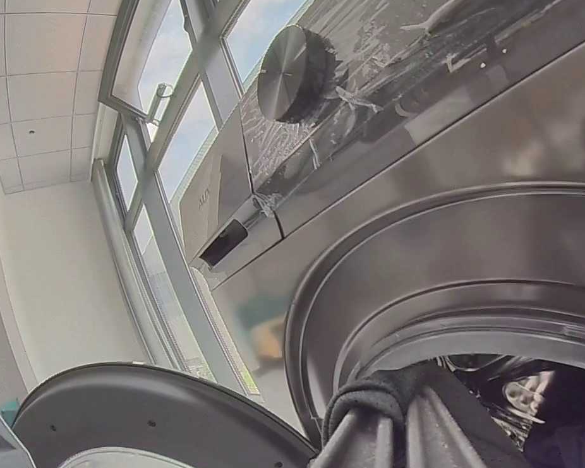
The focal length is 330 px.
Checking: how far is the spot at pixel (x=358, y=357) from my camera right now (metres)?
about 0.238 metres
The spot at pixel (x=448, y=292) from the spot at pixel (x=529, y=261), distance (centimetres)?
about 5.1 centimetres
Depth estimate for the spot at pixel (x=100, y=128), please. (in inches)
about 130.3 inches
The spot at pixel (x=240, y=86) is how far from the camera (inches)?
about 63.3 inches
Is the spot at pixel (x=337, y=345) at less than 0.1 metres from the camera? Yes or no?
no
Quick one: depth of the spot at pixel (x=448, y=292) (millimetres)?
about 165 millimetres
